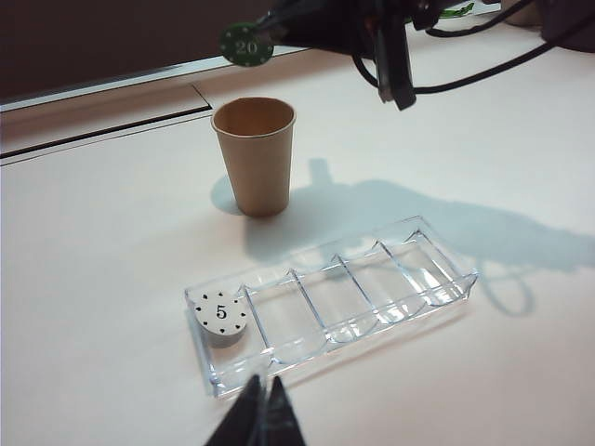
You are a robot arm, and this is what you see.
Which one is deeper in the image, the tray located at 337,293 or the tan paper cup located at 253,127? the tan paper cup
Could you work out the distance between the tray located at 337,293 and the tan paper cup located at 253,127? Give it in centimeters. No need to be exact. ~18 centimeters
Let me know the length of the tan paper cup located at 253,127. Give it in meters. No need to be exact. ~0.11 meters
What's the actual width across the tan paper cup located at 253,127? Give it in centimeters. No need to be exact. ~6 centimeters
